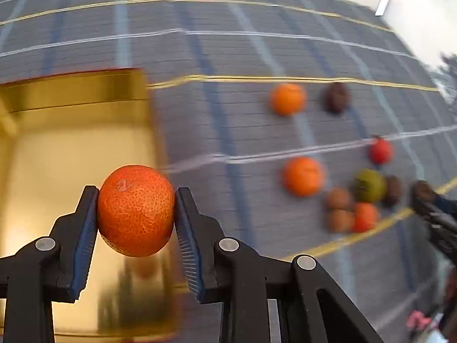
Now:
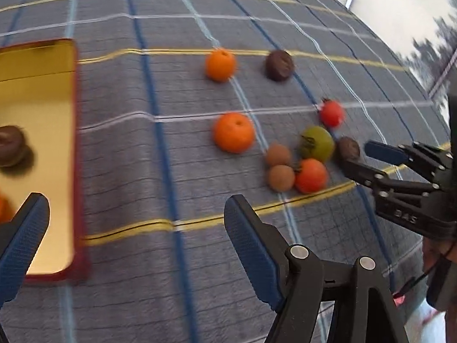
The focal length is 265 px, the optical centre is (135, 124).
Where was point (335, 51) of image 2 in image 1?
[378, 74]
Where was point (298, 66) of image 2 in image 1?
[351, 95]
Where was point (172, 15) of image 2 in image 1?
[227, 32]
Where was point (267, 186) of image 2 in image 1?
[329, 228]
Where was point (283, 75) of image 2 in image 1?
[340, 109]
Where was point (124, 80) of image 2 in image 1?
[194, 114]
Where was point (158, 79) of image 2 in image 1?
[226, 112]
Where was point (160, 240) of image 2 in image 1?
hidden
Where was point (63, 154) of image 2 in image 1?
hidden
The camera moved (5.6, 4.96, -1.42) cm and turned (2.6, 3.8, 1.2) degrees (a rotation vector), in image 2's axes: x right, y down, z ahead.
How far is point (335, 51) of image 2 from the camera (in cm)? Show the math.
Match in image 1: (378, 74)
Lens distortion: too large to triangulate
Estimated depth: about 37.0 cm
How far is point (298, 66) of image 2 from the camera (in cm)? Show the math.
Match in image 1: (351, 95)
Lens distortion: too large to triangulate
Estimated depth: about 33.1 cm
